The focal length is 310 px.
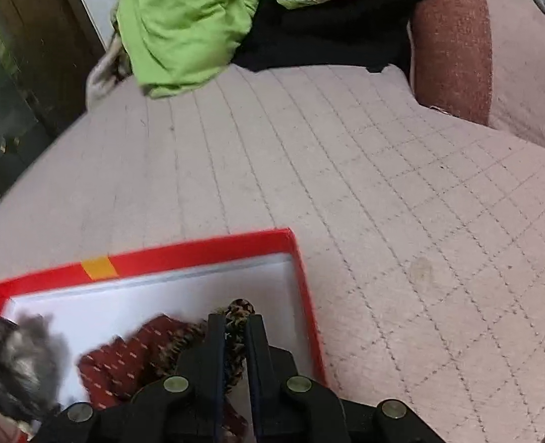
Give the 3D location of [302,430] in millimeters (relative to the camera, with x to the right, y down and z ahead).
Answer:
(9, 51, 64)

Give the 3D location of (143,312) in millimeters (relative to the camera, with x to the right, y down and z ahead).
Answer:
(-83, 59, 182)

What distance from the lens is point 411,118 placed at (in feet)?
1.00

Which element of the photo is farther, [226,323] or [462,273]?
[462,273]

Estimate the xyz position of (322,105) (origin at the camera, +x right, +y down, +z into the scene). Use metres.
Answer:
(0.057, -0.127, 0.322)

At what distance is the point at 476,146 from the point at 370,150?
125 mm

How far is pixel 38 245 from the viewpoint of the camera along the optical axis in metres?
0.26

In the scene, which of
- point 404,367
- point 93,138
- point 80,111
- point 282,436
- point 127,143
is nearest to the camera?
point 282,436

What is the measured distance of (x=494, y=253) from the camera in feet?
0.59

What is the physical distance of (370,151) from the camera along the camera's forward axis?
10.54 inches

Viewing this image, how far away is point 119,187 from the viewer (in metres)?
0.29

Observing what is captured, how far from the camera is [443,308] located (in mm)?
164

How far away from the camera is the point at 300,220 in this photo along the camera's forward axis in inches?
8.84

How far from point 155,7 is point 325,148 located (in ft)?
1.03

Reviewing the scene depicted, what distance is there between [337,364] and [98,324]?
156mm

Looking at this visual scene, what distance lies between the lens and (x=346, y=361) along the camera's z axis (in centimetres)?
15.3

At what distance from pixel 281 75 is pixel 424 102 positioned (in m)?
0.19

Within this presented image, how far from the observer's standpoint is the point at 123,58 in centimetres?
50.3

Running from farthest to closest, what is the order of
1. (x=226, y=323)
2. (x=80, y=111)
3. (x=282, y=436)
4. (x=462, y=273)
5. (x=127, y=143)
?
1. (x=80, y=111)
2. (x=127, y=143)
3. (x=462, y=273)
4. (x=226, y=323)
5. (x=282, y=436)

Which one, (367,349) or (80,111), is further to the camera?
(80,111)

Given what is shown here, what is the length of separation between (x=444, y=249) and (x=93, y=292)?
0.828 feet

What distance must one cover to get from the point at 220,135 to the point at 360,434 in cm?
29.8

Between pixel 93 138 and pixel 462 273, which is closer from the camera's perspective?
pixel 462 273
